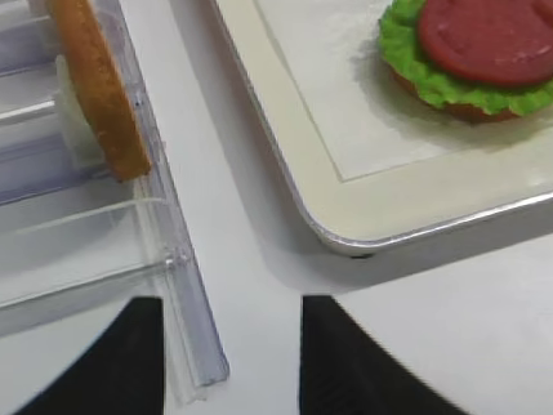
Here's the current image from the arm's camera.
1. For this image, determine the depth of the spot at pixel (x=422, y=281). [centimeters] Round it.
31 cm
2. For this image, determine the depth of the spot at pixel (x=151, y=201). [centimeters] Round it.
33 cm
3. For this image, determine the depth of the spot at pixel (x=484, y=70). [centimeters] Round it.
34 cm
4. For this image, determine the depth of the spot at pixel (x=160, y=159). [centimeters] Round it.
34 cm
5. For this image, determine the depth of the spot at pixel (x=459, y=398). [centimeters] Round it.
28 cm
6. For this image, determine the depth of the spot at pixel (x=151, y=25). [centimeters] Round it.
40 cm
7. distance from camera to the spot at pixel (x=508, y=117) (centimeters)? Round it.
35 cm
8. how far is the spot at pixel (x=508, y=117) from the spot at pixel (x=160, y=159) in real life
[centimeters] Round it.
19 cm
